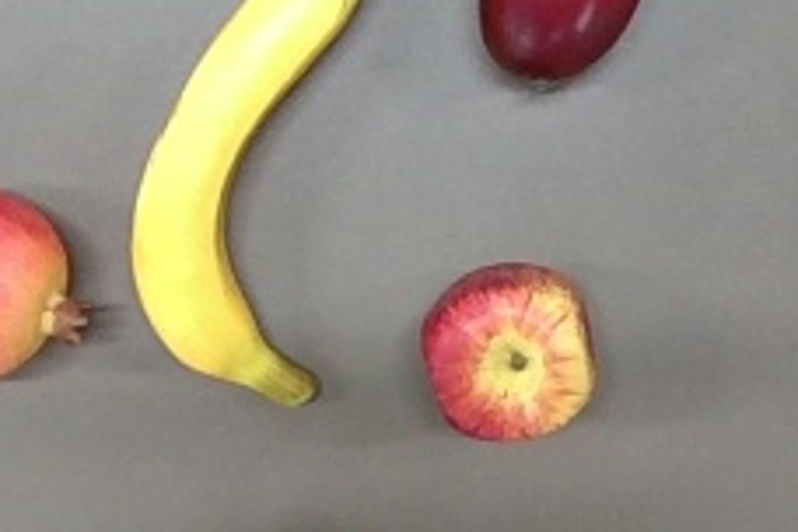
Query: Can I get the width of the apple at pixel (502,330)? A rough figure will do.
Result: Around 0.06 metres.
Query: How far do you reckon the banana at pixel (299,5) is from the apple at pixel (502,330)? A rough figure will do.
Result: Around 0.14 metres.
